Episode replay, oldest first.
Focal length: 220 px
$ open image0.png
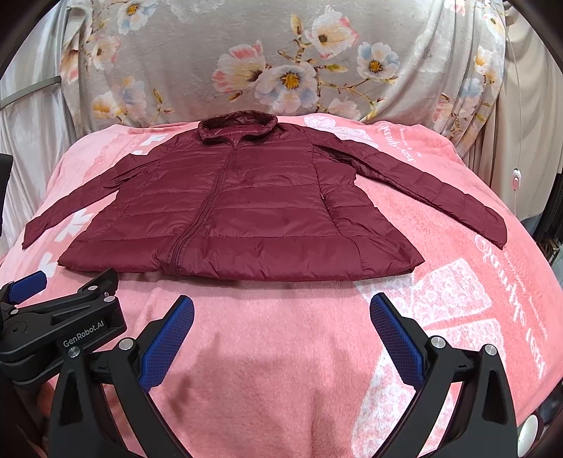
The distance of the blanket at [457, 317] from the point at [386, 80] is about 0.773 meters.
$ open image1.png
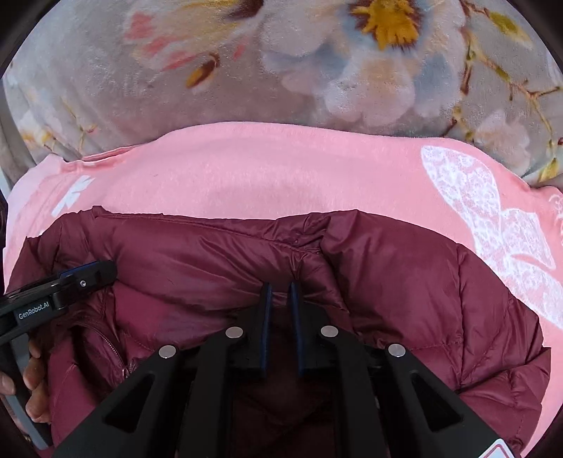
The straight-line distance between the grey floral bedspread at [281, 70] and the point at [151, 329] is 0.244 meters.
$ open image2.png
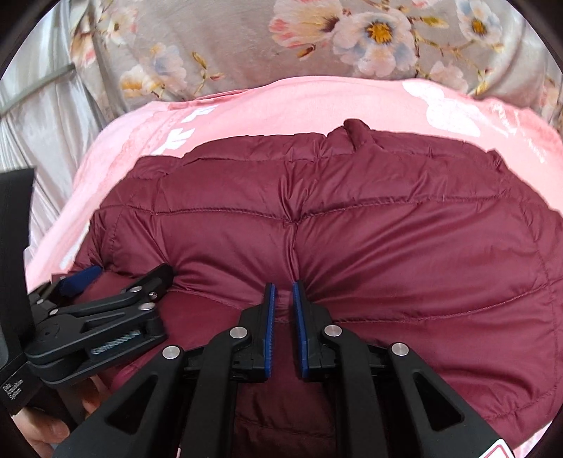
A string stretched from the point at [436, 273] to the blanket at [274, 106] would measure 0.415 meters.
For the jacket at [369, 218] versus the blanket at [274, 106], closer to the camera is the jacket.
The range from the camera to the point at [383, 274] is 0.104 meters.
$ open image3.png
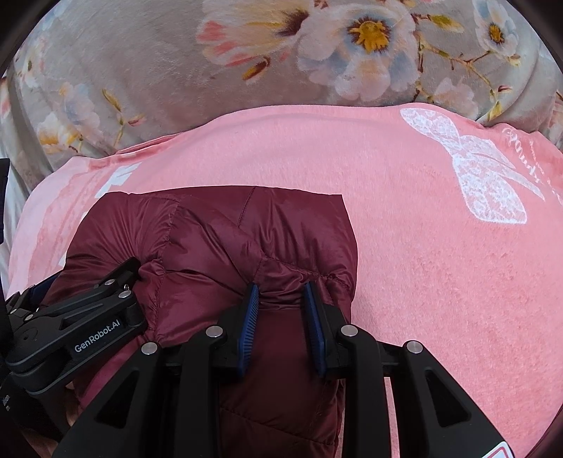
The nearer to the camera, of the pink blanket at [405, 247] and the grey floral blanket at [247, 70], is the pink blanket.
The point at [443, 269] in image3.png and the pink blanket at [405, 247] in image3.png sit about 0.036 meters from each other.
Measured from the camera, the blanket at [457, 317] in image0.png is 0.180 meters away.
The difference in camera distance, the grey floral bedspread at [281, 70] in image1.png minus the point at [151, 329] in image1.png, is 0.078 meters.
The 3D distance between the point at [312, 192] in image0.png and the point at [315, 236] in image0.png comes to 0.108 meters.
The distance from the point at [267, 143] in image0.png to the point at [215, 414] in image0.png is 0.533 meters.
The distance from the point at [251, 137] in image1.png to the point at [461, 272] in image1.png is 0.224 meters.
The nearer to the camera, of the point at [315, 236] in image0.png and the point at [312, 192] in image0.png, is the point at [315, 236] in image0.png.
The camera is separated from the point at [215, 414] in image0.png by 0.126 meters.
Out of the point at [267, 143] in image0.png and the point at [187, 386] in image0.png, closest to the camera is the point at [187, 386] in image0.png.
